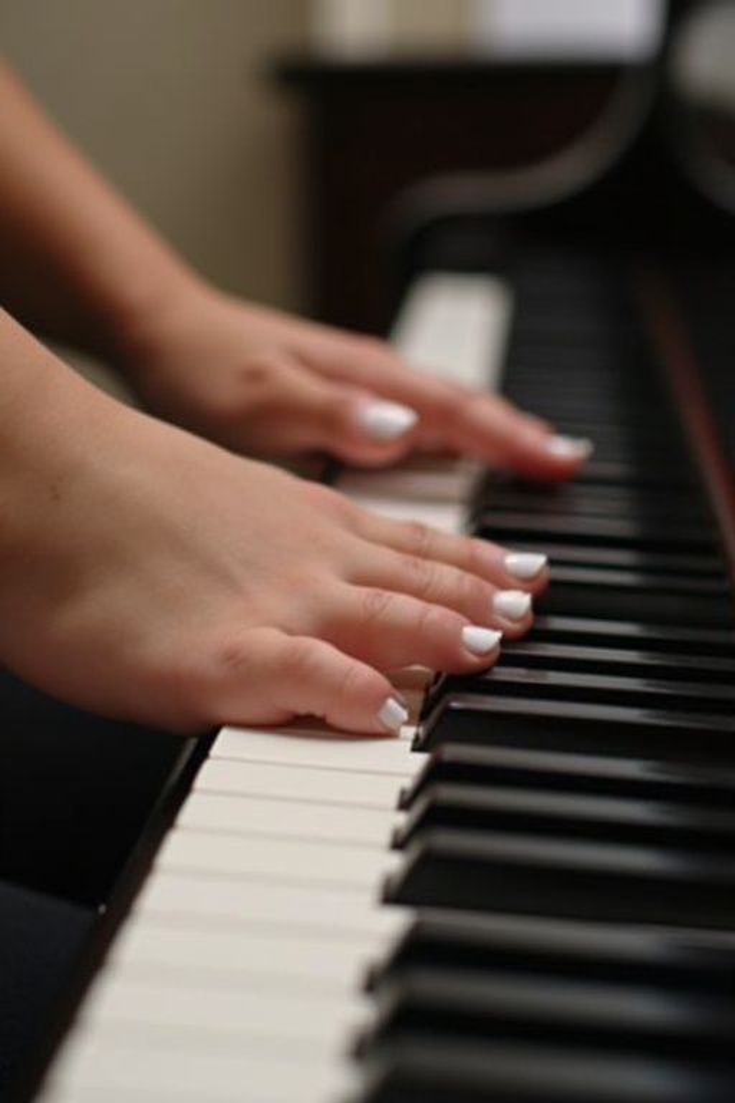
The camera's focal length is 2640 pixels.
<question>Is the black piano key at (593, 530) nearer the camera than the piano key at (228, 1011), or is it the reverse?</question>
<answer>The piano key.</answer>
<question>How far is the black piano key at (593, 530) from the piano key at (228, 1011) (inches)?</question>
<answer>That's roughly 11.1 inches.</answer>
